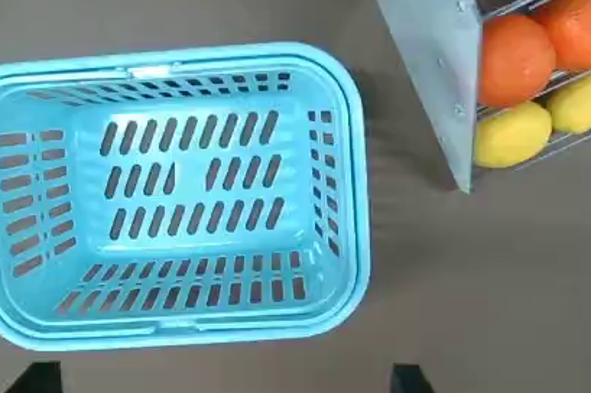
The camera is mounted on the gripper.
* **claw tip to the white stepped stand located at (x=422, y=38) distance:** 42.1 centimeters
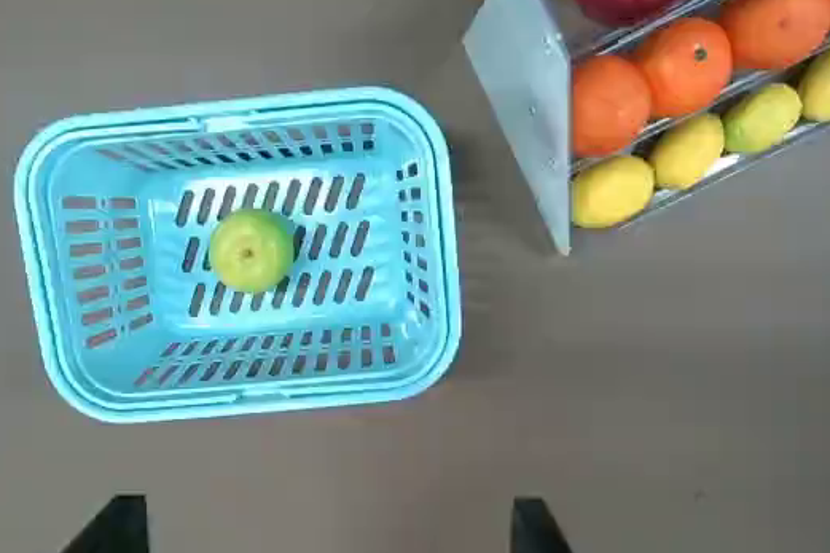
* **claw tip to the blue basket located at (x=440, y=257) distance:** 32.2 centimeters
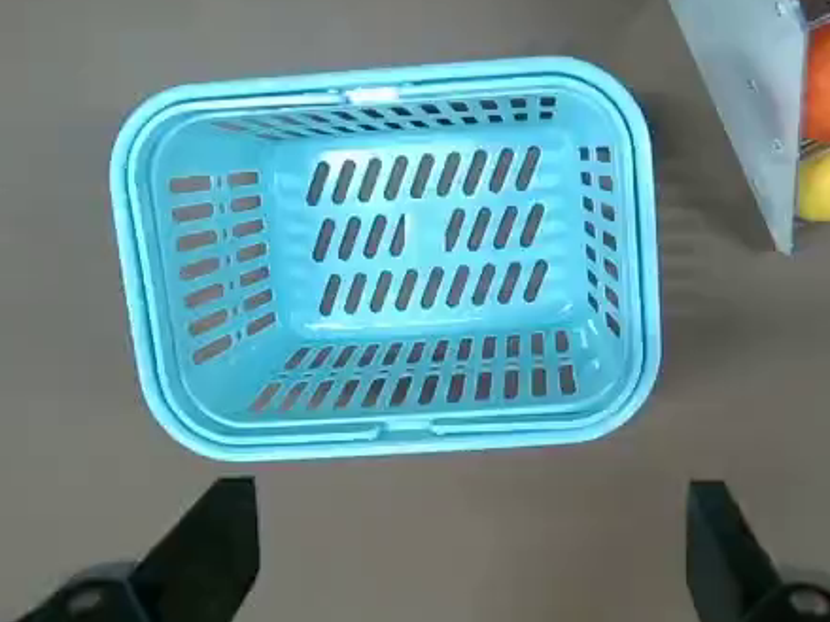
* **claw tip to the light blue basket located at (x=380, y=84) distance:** 31.6 centimeters
